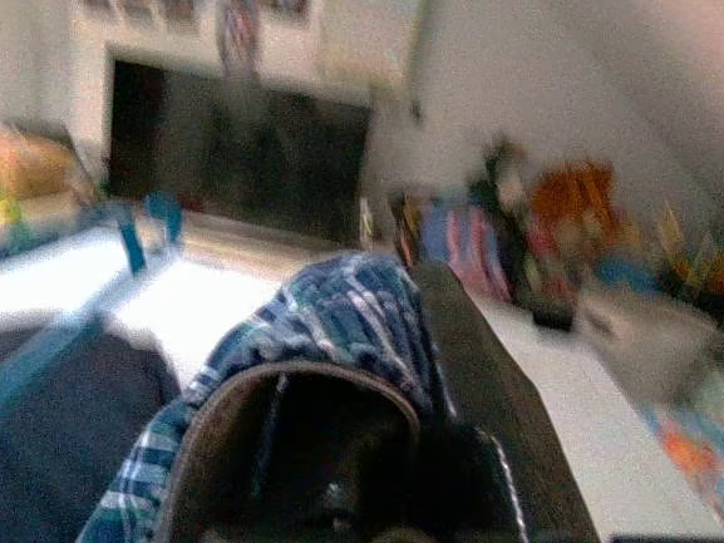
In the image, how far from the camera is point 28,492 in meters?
0.258

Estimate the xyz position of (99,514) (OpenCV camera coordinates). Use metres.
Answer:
(-0.036, 0.033, 0.068)

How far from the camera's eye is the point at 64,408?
31.4 centimetres

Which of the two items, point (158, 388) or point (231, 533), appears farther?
point (158, 388)

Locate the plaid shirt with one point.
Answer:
[338, 306]

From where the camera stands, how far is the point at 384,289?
2.77 inches

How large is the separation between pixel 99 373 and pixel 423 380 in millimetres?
359

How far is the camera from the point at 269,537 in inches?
2.10

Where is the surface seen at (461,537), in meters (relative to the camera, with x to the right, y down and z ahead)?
(0.012, 0.032, 0.060)

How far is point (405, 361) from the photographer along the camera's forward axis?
0.206 feet

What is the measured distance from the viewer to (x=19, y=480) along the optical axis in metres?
0.262

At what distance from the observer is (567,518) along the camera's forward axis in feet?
0.207

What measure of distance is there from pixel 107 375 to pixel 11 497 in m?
0.112

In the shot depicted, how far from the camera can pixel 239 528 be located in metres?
0.056

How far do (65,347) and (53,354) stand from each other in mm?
12

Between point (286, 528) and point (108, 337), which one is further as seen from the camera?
point (108, 337)
